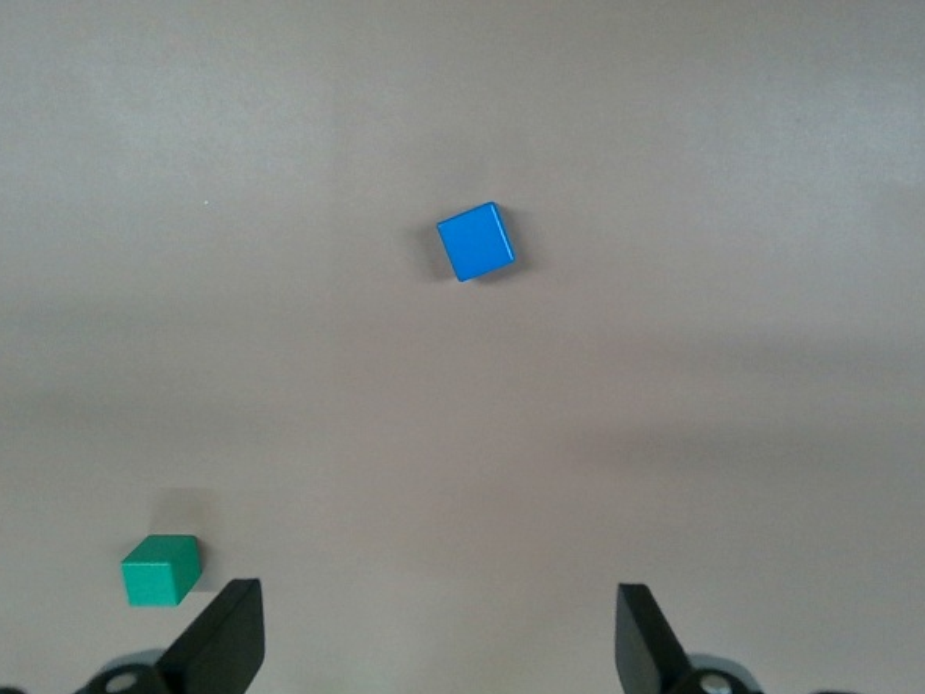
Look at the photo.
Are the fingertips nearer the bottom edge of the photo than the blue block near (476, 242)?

Yes.

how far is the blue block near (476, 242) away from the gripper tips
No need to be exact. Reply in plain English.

About 36 cm straight-line.

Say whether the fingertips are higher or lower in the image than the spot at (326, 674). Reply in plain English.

The fingertips are higher in the image.

